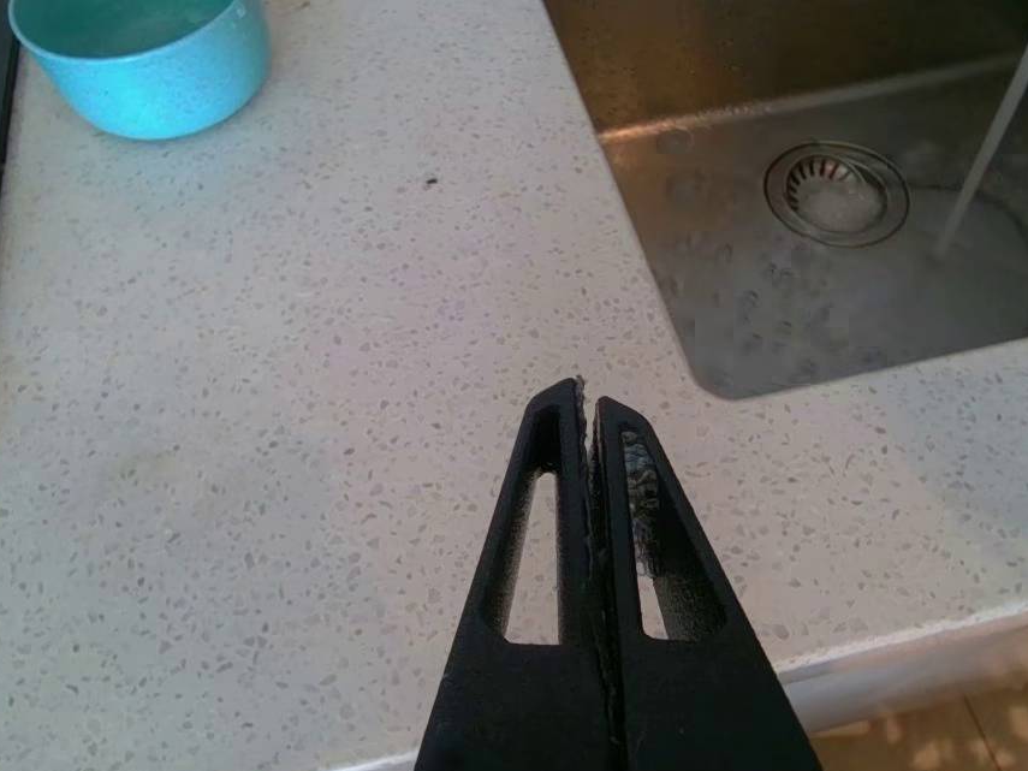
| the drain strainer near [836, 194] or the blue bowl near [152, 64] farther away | The drain strainer |
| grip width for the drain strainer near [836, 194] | 4.7 in |
